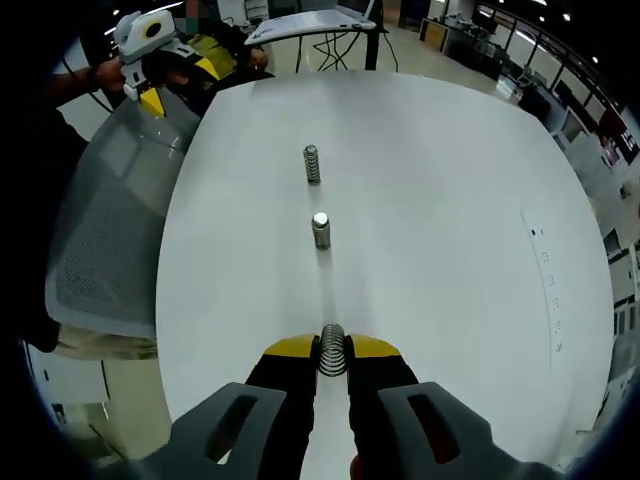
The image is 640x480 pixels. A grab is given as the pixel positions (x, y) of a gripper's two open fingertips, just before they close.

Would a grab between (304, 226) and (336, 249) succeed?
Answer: Yes

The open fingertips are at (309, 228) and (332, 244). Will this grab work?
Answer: Yes

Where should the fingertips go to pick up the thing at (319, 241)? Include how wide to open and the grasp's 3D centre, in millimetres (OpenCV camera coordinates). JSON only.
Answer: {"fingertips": [[302, 237], [340, 233]], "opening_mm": 37, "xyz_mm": [-6, -9, 202]}

